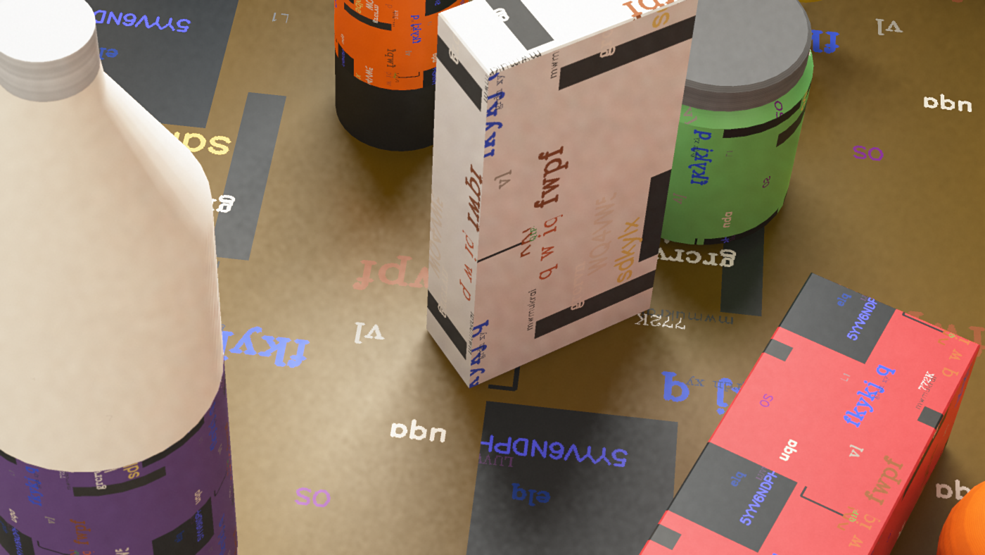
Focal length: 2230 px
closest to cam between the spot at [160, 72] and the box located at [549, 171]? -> The box located at [549, 171].
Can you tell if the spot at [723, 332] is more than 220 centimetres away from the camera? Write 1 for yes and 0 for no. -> 0
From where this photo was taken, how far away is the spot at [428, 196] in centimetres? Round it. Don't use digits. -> One hundred one centimetres.
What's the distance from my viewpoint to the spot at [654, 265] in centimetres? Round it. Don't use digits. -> Ninety-five centimetres.
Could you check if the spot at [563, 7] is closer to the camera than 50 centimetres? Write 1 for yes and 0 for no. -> 0
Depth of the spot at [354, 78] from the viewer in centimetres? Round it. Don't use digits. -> One hundred one centimetres.
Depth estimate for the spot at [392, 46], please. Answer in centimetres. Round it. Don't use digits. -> Ninety-eight centimetres.
